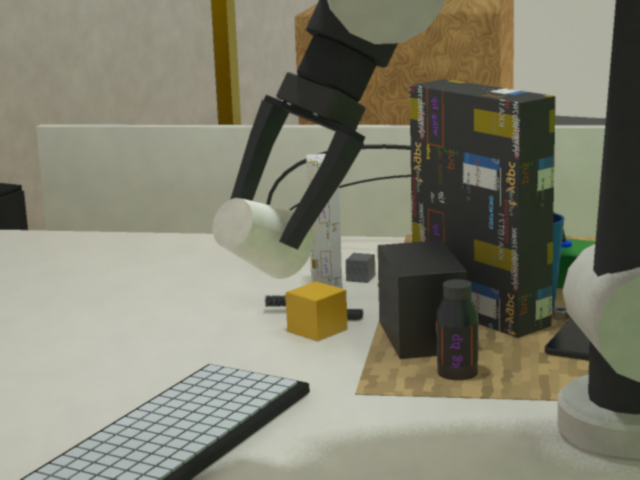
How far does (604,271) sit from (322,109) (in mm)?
304

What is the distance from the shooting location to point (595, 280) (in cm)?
117.0

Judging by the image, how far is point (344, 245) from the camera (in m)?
1.864

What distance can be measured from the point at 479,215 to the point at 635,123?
391mm

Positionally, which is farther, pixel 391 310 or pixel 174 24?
pixel 174 24

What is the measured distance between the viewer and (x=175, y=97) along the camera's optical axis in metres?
5.087

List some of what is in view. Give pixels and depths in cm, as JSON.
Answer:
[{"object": "block", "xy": [360, 267], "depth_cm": 168.8}, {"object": "cup", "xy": [260, 237], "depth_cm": 110.4}]

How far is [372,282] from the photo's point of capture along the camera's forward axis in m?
1.694

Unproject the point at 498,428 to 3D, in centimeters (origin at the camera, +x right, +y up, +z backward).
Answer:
(17.6, -18.6, -124.3)

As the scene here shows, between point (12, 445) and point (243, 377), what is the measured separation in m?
0.251

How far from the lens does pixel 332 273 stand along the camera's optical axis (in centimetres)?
159.1

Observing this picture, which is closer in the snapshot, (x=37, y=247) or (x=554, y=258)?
(x=554, y=258)

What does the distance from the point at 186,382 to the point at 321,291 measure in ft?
0.776

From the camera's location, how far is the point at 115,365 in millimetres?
1440

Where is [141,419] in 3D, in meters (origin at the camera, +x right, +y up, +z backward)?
(-0.179, -0.180, -1.258)

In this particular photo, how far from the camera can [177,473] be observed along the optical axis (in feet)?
3.754

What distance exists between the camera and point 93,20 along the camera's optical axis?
14.974 ft

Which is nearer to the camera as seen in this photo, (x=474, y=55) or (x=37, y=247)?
(x=37, y=247)
